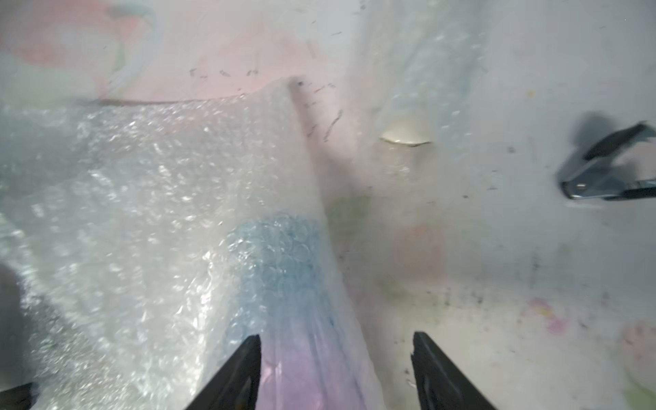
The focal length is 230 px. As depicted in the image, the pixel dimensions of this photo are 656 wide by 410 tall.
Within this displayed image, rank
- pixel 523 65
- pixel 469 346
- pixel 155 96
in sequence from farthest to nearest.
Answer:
1. pixel 155 96
2. pixel 523 65
3. pixel 469 346

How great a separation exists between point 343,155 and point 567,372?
0.698ft

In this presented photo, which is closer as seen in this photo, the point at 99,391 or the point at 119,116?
the point at 99,391

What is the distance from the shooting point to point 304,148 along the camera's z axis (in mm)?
192

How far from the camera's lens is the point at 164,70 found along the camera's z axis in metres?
0.21

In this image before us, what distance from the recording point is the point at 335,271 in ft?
0.58

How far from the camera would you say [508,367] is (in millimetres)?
160

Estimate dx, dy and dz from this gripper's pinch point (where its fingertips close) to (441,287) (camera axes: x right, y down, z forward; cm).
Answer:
(8.1, 0.1, 7.5)

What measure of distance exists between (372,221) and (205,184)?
143 millimetres

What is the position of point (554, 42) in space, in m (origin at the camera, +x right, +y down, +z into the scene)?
(0.182, -0.129, 0.188)

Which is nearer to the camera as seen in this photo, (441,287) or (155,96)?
(441,287)

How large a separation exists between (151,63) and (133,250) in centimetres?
16.3

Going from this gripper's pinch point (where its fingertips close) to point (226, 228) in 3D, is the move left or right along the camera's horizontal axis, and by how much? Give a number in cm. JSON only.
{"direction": "left", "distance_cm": 8.6}

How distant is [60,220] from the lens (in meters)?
0.20

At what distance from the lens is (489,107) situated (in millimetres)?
185

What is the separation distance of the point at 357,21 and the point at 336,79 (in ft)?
0.18

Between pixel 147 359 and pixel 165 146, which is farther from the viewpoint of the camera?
pixel 165 146

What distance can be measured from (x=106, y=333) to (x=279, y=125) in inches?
8.40

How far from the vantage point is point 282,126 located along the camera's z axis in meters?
0.20

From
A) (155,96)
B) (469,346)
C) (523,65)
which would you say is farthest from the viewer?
(155,96)

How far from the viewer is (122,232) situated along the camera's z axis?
19.6 cm

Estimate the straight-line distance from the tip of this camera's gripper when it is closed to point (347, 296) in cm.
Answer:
8.1

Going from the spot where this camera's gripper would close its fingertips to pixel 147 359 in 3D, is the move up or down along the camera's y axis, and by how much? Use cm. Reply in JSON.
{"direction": "down", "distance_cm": 5.7}

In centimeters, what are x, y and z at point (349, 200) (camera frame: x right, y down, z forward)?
(1.5, -0.9, 18.4)

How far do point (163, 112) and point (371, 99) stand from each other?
0.613 ft

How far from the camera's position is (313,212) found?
18.5 centimetres

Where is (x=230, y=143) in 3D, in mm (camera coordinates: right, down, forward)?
(-86, -55, 199)
